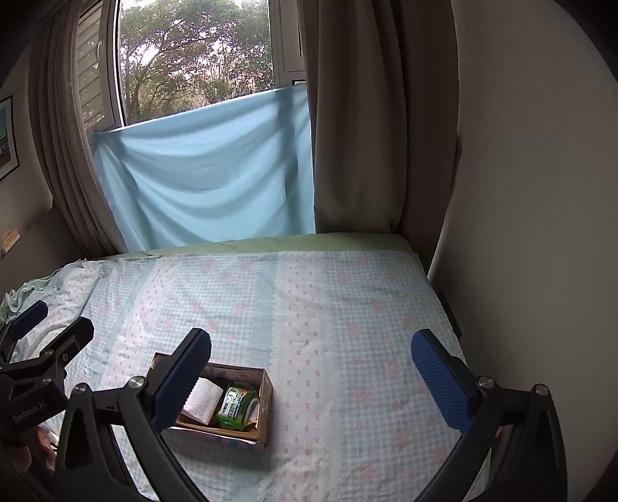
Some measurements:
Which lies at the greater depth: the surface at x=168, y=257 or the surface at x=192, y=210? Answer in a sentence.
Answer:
Of the surface at x=168, y=257 and the surface at x=192, y=210, the more remote from the camera is the surface at x=192, y=210.
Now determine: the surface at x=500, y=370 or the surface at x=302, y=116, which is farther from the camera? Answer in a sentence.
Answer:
From the camera's viewpoint, the farther of the surface at x=500, y=370 and the surface at x=302, y=116 is the surface at x=302, y=116.
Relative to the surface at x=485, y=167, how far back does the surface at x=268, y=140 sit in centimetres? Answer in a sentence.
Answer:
Relative to the camera, the surface at x=268, y=140 is deeper than the surface at x=485, y=167 by 39.2 centimeters.
